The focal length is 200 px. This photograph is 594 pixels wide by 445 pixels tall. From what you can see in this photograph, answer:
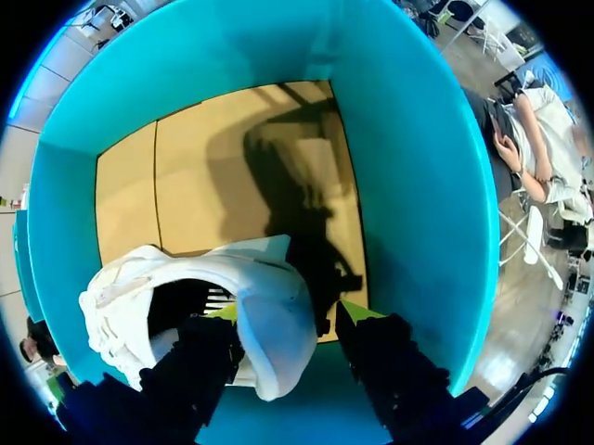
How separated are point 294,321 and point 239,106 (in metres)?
0.205

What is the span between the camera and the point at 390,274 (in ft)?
0.426

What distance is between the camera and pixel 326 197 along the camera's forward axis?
0.177 meters

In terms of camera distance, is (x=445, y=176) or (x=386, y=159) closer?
(x=445, y=176)

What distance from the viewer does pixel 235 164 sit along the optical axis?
177mm

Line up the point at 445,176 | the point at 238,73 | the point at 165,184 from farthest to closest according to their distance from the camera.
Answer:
the point at 165,184
the point at 238,73
the point at 445,176

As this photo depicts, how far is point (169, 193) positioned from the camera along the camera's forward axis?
0.177 m

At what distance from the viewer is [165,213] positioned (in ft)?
0.583

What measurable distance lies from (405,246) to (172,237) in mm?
209

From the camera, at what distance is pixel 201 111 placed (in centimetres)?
17.6

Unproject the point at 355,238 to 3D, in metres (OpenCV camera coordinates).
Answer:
(0.057, 0.011, 0.177)

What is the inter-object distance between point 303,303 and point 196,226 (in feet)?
0.446

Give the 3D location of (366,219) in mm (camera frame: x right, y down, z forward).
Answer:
(63, -7, 168)

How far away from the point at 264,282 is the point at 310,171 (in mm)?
117

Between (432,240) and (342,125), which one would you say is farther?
(342,125)

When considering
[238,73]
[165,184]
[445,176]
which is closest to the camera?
[445,176]

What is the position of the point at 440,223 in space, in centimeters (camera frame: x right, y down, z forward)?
(6.4, -0.1, 6.9)

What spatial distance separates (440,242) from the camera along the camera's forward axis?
70mm

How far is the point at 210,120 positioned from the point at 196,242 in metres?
0.131

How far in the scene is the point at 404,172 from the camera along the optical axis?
9.3cm

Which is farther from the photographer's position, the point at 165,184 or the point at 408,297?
the point at 165,184

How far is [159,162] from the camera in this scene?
0.580 feet

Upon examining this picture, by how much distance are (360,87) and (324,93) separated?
76mm
